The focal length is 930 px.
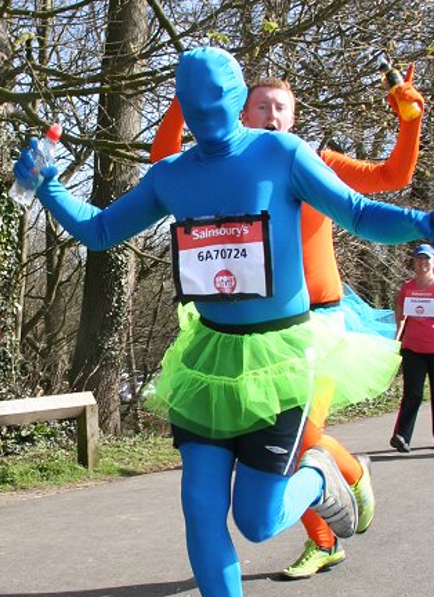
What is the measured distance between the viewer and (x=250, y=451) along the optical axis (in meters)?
3.33

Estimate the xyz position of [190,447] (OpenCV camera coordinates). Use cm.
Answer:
(-10, 54, 337)

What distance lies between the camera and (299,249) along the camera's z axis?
11.3 ft

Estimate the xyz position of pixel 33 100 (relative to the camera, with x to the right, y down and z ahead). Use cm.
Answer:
(-172, -187, 893)

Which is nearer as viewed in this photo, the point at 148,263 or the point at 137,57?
the point at 137,57

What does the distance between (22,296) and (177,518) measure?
27.1 feet

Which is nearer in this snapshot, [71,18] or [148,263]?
[71,18]

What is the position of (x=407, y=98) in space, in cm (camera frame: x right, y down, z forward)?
(70, -73, 343)

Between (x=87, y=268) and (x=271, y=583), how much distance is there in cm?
843

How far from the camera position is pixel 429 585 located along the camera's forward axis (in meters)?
4.12

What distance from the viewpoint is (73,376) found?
11.9 meters

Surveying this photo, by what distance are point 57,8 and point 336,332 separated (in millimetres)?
6327

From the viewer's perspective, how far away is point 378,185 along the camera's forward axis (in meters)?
3.92

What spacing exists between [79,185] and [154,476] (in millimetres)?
7451

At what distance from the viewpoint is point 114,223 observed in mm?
3682

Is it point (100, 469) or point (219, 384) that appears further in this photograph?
point (100, 469)

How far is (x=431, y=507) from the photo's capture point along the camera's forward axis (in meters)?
5.78

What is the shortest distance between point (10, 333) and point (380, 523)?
18.2ft

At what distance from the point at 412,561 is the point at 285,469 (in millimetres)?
1541

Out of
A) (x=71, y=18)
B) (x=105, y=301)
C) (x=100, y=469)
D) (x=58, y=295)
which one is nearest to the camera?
(x=100, y=469)

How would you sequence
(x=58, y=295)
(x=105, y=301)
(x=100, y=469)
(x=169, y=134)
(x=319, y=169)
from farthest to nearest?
(x=58, y=295) > (x=105, y=301) > (x=100, y=469) > (x=169, y=134) > (x=319, y=169)

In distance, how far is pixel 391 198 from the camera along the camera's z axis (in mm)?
14240

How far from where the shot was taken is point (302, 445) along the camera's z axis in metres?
3.54
